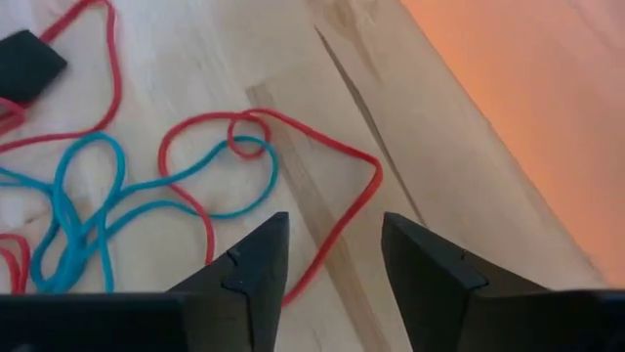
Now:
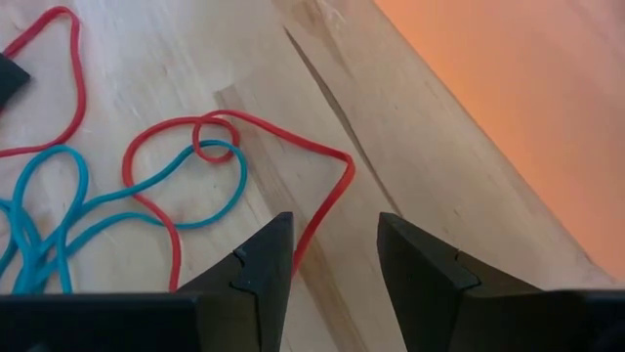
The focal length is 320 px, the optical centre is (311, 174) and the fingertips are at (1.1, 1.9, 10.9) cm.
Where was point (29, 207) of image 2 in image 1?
[69, 190]
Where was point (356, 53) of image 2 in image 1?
[385, 57]
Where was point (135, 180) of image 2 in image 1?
[169, 170]
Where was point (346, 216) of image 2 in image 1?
[371, 217]
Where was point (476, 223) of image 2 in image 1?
[488, 226]
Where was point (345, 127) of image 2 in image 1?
[372, 131]
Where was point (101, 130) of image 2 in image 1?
[136, 120]
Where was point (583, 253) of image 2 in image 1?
[582, 254]
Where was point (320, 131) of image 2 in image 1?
[349, 133]
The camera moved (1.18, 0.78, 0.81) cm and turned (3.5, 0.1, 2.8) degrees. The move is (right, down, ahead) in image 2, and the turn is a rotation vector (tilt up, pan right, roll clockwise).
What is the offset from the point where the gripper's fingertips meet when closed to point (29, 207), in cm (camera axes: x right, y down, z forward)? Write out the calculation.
In image 1: (69, 190)
Lens distortion: small
Corrected for the turn = (69, 190) rotated by (-3.5, -0.1, -2.8) degrees = (68, 222)
Disparity in x = 68 − 29 = 39 px
Pixels from centre = 68 − 311 = -243 px
Depth = (focal length × move right − pixels from centre × move ahead) / disparity = (320 × 1.18 − (-243) × 0.81) / 39 = (377.6 − (-196.83)) / 39 = 574.43 / 39 = 14.7 cm
Right of the camera = (x − centre x) × depth / focal length = (29 − 311) × 14.7 / 320 = -13.0 cm
Down from the camera = (y − centre y) × depth / focal length = (207 − 174) × 14.7 / 320 = 1.5 cm
From the fingertips = (right, down, depth) − fingertips = (-13.0, 1.5, 14.7) − (1.1, 1.9, 10.9) = (-14.1, -0.4, 3.8) cm
Between the fingers? no
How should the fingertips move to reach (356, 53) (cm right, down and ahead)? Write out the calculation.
In image 1: (385, 57)
Lens distortion: small
Corrected for the turn = (385, 57) rotated by (-3.5, -0.1, -2.8) degrees = (378, 75)
Disparity in x = 378 − 356 = 22 px
Pixels from centre = 378 − 311 = 67 px
Depth = (focal length × move right − pixels from centre × move ahead) / disparity = (320 × 1.18 − 67 × 0.81) / 22 = (377.6 − 54.27) / 22 = 323.33 / 22 = 14.7 cm
Right of the camera = (x − centre x) × depth / focal length = (356 − 311) × 14.7 / 320 = 2.1 cm
Down from the camera = (y − centre y) × depth / focal length = (53 − 174) × 14.7 / 320 = -5.6 cm
From the fingertips = (right, down, depth) − fingertips = (2.1, -5.6, 14.7) − (1.1, 1.9, 10.9) = (1.0, -7.5, 3.8) cm
Between the fingers? no
